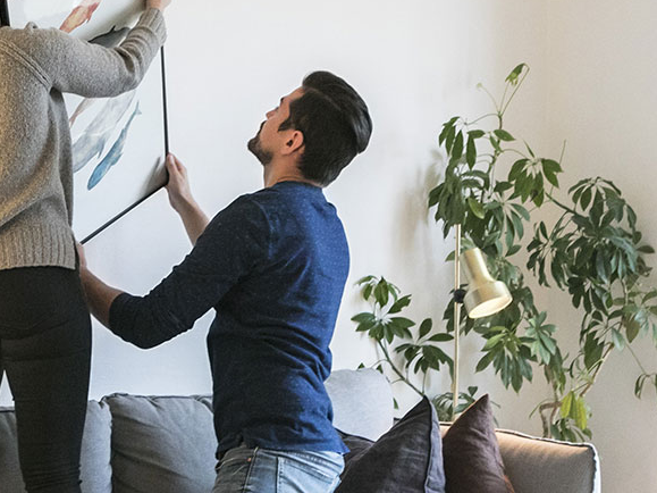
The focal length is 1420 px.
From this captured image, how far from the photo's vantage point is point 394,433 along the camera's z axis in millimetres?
3098

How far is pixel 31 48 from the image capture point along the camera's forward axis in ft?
8.60

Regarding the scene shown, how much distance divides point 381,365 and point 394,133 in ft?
2.17

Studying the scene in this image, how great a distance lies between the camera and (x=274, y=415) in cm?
266

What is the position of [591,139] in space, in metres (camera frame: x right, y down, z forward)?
(0.82, -0.33, 4.42)

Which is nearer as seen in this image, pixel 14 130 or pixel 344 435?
pixel 14 130

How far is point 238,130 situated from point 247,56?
20cm

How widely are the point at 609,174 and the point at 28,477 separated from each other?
2.34 meters

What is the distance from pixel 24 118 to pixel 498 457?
4.33ft

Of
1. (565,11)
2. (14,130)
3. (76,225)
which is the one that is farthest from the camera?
(565,11)

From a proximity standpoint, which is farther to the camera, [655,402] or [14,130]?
[655,402]

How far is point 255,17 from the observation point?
146 inches

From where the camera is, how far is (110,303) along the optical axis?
2.81 meters

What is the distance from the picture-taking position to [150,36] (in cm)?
300

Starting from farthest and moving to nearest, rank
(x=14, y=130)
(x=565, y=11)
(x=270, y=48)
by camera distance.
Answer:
(x=565, y=11), (x=270, y=48), (x=14, y=130)

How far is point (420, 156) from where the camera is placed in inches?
163

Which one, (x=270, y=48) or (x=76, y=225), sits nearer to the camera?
(x=76, y=225)

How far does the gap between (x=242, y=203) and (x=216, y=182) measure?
946 millimetres

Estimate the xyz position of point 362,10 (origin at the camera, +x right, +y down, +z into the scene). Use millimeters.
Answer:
(95, -659, 3967)

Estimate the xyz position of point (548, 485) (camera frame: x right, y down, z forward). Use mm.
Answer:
(486, 528, 3144)

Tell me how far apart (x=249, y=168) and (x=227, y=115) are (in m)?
0.15

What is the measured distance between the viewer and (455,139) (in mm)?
4072

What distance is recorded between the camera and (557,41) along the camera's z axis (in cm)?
450
